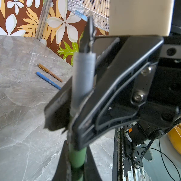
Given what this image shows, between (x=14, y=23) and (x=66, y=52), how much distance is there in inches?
13.20

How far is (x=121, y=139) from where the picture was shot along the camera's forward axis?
0.437m

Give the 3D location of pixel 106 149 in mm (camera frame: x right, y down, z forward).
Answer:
(50, 186, 356)

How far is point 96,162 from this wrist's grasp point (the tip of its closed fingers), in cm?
25.3

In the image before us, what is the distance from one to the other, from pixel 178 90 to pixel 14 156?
27.9 cm

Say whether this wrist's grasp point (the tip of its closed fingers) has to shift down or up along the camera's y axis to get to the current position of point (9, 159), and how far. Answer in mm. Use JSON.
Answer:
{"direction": "down", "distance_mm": 80}

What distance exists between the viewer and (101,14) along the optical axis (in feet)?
1.886

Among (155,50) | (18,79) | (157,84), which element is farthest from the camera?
(18,79)

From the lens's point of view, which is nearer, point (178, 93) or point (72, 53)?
point (178, 93)

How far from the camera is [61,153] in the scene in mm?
74

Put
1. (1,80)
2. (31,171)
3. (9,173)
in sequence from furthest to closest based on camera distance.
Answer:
(1,80), (31,171), (9,173)

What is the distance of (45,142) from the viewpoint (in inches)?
9.70

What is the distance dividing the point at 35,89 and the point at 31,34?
0.506 meters

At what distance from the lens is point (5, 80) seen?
0.296 m

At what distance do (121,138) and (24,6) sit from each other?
77.5 centimetres

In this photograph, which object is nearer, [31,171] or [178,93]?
[178,93]

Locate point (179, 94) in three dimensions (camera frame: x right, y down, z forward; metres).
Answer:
(0.068, 0.003, 0.091)

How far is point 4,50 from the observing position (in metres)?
0.390

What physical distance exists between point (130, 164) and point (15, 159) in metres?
0.356

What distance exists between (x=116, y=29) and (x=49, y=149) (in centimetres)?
27.1

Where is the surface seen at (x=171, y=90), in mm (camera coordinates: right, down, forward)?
(64, 0, 92)

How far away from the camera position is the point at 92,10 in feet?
1.898

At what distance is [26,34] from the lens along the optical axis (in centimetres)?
60.5

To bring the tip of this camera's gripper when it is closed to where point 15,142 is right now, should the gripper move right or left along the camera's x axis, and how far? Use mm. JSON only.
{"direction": "left", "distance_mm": 155}

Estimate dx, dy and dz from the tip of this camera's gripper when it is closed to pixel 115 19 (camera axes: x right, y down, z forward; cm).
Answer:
(3.8, -11.3, 0.8)

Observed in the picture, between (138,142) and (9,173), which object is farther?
(138,142)

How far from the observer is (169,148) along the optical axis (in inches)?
24.43
